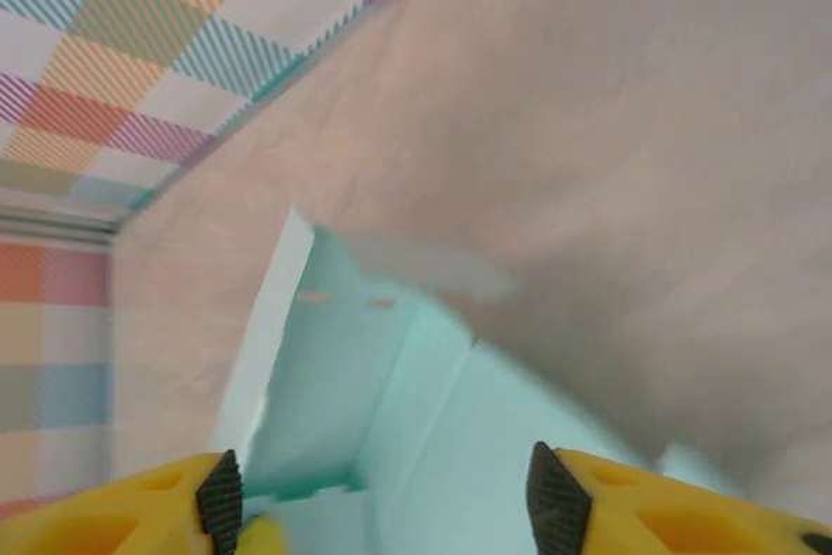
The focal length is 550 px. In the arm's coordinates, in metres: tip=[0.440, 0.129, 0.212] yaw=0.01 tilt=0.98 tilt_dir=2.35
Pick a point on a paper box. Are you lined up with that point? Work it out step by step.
Paper box: pixel (356, 354)
Where the gripper would land if lowered vertically: (730, 411)
Error right in the picture: about -0.137 m
Error up in the picture: about 0.026 m
Picture right, in the arm's axes = (cos(yaw), sin(yaw)) = (cos(0.01), sin(0.01)) = (1.000, 0.010)
Picture up, in the arm's axes = (-sin(yaw), cos(yaw)) = (-0.010, 1.000)
Move = error right * picture right + error up * picture up = -0.137 * (1.000, 0.010) + 0.026 * (-0.010, 1.000) = (-0.137, 0.025) m
Goal = tip + move = (0.440, 0.129) + (-0.137, 0.025) = (0.303, 0.154) m
Length of the move = sqrt((-0.137)^2 + 0.025^2) = 0.139 m
Lined up (within 0.02 m)? 0.139 >= 0.02, so no
